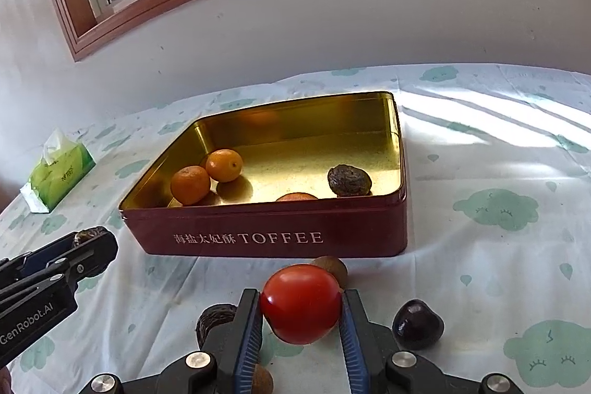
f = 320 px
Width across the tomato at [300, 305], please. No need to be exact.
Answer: 0.03 meters
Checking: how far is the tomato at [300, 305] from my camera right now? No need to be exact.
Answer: 0.11 meters
